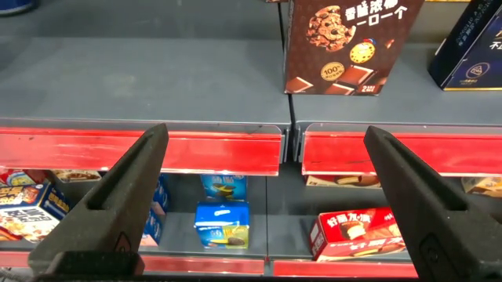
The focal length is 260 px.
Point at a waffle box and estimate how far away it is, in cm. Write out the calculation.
Pixel: (347, 34)
Edge pixels: (285, 47), (401, 47)
Apparent size = 401 - 285 = 116 px
Actual size ≈ 8.9 cm
Distance from the camera = focal length · actual size / apparent size = 260 · 8.9 / 116 = 19.9 cm
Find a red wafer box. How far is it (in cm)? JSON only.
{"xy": [358, 233], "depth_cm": 45.4}
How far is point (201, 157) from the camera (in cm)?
22.9
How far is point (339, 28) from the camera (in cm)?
18.8
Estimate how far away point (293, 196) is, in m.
0.61
